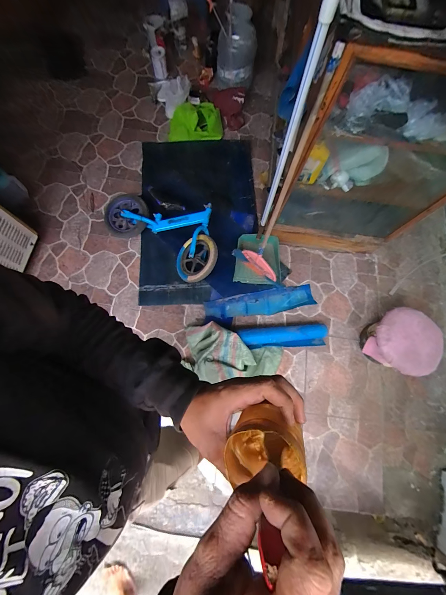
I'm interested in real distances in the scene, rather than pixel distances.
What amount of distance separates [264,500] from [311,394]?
128.4cm

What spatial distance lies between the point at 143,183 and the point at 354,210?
1273mm

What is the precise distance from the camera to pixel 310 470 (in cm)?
120.1

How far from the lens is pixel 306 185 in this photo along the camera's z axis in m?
1.05

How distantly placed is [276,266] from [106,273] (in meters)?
1.00

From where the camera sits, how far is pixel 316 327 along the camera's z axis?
4.294ft

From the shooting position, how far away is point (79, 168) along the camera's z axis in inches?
65.53

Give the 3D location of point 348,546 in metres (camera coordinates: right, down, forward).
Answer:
(0.623, 1.239, 1.188)

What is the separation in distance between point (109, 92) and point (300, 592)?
2405 mm

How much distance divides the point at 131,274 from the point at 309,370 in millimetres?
1152

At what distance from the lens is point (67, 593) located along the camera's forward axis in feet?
0.74

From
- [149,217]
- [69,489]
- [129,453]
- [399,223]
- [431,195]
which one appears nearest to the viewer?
[69,489]

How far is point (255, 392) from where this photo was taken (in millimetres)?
223

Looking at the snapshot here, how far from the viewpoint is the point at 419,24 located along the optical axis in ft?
1.74

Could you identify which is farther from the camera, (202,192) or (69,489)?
(202,192)

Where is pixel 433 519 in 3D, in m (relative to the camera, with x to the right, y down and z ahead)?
(1.085, 1.140, 1.226)

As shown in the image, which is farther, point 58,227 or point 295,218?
point 58,227

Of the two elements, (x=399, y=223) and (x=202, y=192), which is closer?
(x=399, y=223)

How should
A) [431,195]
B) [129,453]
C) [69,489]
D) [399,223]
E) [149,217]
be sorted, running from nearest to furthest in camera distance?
[69,489] → [129,453] → [431,195] → [399,223] → [149,217]

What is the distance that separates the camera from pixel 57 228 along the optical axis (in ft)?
4.92

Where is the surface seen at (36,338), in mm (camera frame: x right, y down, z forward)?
(-197, 43, 251)

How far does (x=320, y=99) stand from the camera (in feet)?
2.18

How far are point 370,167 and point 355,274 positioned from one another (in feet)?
2.27
